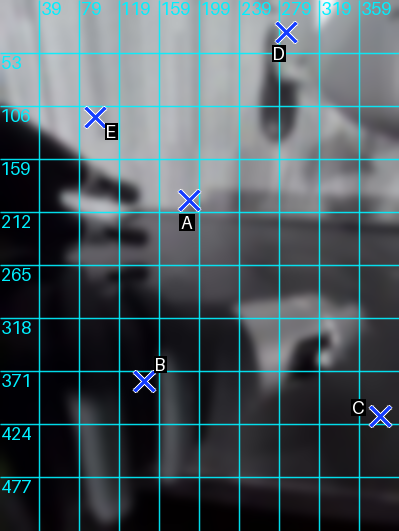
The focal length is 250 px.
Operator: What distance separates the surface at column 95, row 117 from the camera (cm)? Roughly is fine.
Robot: 58 centimetres.
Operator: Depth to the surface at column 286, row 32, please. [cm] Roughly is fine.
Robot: 24 centimetres.
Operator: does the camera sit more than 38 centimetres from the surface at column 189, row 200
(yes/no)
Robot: Yes.
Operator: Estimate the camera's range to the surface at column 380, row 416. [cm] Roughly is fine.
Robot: 9 centimetres.
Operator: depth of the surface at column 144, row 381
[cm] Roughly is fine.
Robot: 6 centimetres.
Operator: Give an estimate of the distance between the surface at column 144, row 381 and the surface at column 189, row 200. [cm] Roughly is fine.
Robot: 61 centimetres.
